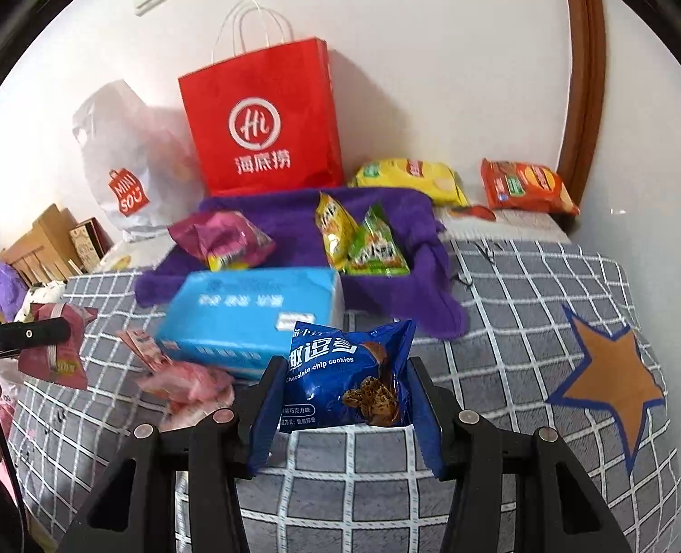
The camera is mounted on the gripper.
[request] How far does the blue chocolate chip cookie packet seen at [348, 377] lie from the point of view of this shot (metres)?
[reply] 0.102 metres from the camera.
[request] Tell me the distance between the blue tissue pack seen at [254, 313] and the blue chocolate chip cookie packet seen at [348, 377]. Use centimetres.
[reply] approx 12.3 centimetres
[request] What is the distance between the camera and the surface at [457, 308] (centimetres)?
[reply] It's about 24.0 centimetres away.
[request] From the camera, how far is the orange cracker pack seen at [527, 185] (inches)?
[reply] I'd estimate 15.5 inches.
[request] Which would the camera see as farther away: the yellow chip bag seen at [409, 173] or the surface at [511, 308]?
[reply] My answer is the yellow chip bag seen at [409, 173].
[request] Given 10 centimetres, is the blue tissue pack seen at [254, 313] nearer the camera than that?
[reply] no
